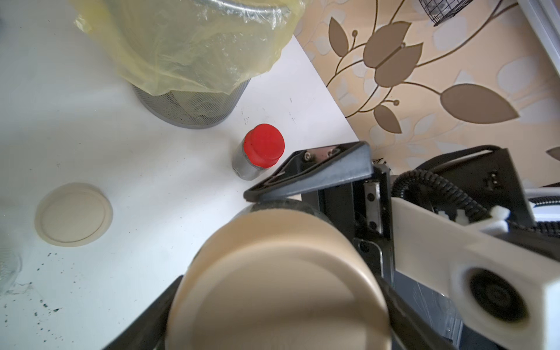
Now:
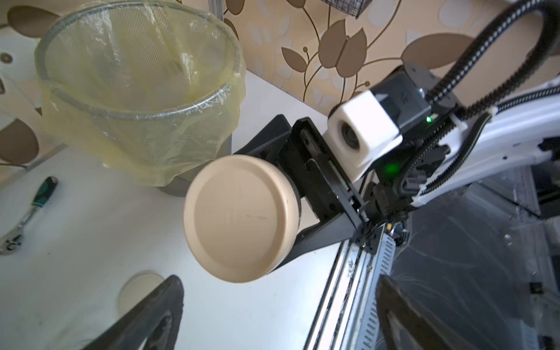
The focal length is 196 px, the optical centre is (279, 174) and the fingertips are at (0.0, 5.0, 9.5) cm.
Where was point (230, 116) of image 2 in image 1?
[270, 52]
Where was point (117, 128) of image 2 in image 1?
out of view
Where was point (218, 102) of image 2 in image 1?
[269, 23]
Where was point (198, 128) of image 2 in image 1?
[229, 43]
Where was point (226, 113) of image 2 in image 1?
[270, 45]
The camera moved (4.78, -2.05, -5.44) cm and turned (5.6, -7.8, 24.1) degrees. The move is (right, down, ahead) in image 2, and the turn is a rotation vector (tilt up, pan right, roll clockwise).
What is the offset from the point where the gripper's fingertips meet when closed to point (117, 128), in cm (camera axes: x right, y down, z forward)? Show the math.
Same point in image 1: out of view, so can't triangulate
Depth by eye ≈ 23.9 cm
Right of the camera ≈ -19.9 cm
Down from the camera ≈ -5.4 cm
Offset = (right, down, depth) - fingertips = (-19.9, -5.4, 23.9) - (0.0, 5.0, 9.5) = (-19.9, -10.4, 14.4) cm
Between the fingers? no
